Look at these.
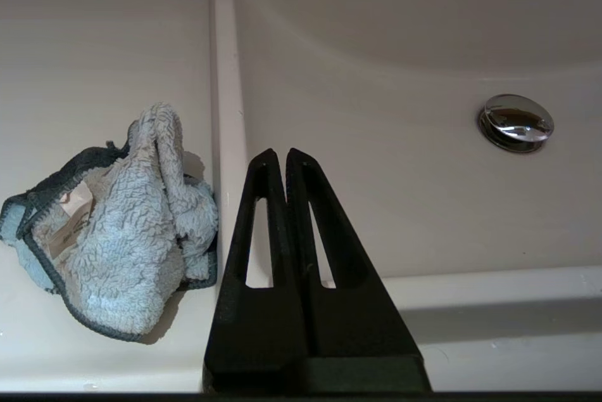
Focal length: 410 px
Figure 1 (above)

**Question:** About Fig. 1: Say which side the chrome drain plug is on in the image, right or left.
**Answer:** Right

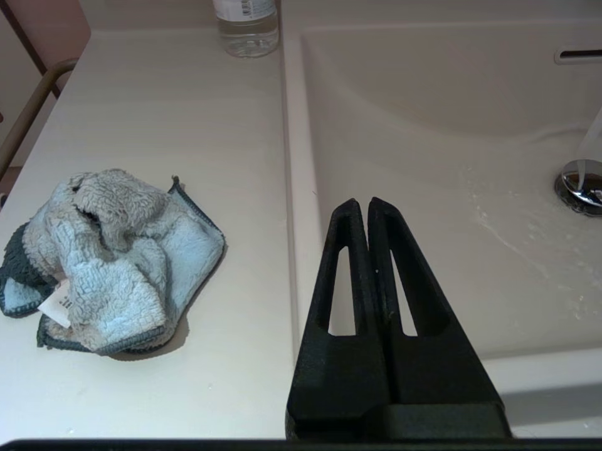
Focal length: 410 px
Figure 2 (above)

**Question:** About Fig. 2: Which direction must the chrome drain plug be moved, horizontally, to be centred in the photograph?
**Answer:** Left

